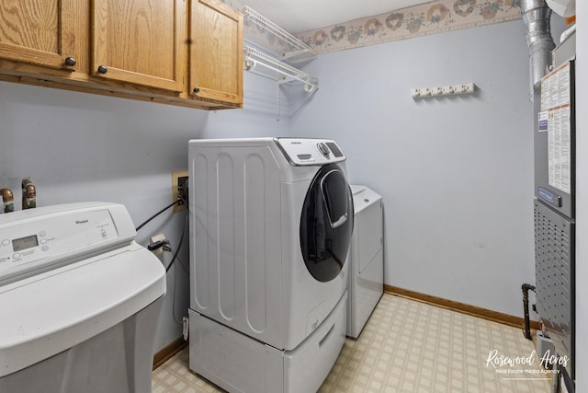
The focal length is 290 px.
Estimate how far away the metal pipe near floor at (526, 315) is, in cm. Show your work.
Endpoints: (528, 283), (528, 339)
True span ≈ 38.8 cm
Apparent span = 339 - 283 = 56 px
Distance from the camera = focal length * true span / apparent span = 290 * 38.8 / 56 = 200.9 cm
